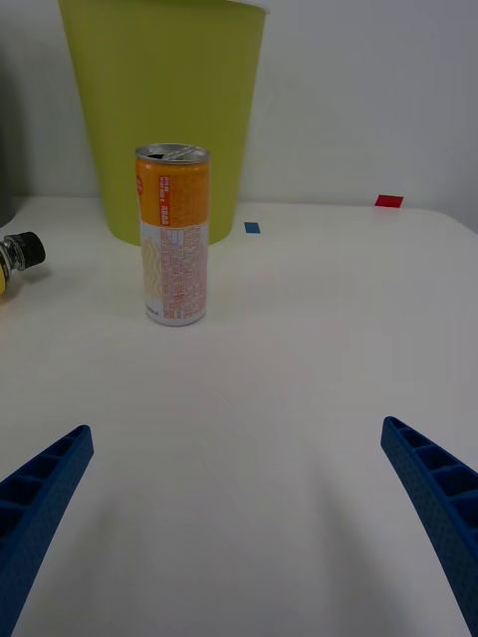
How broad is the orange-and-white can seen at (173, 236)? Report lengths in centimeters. 4.9 cm or so.
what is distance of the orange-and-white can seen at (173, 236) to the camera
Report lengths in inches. Roughly 10.9 in from the viewpoint.
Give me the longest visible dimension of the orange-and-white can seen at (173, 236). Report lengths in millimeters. I'd put the orange-and-white can seen at (173, 236) at 139 mm.
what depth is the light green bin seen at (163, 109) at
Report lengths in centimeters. 35.5 cm, roughly.
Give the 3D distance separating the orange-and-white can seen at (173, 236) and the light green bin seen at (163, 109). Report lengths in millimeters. Around 156 mm, point to point.
